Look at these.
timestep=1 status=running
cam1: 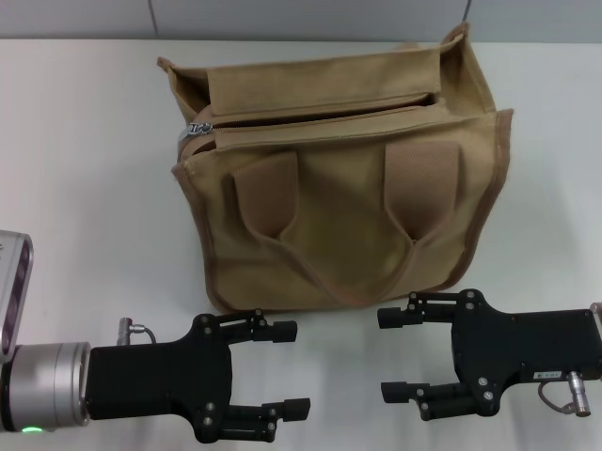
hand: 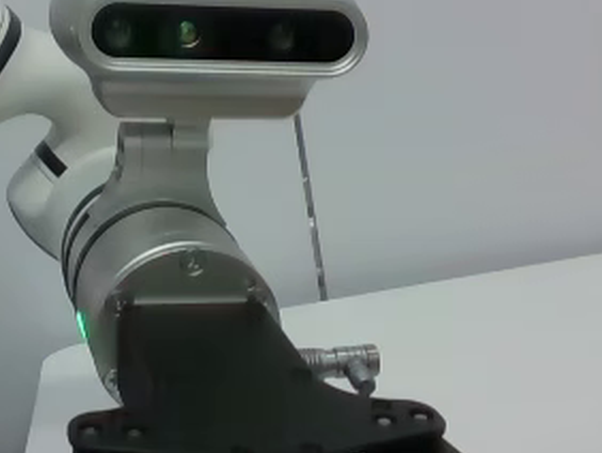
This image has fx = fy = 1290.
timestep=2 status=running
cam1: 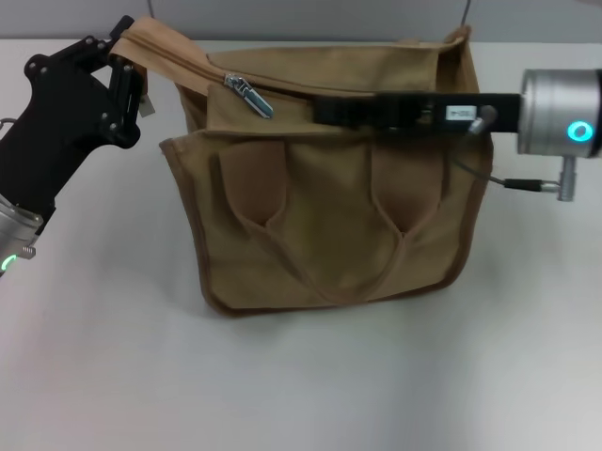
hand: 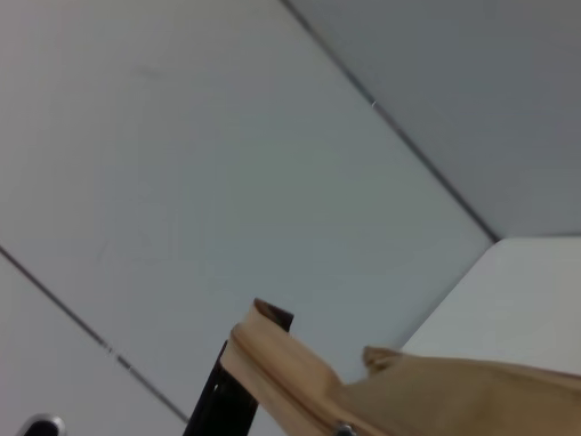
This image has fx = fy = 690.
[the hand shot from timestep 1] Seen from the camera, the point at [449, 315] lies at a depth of 78.1 centimetres.
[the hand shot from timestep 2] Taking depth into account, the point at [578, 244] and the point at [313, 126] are 31.9 centimetres apart.
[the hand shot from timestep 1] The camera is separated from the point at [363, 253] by 87.2 centimetres.
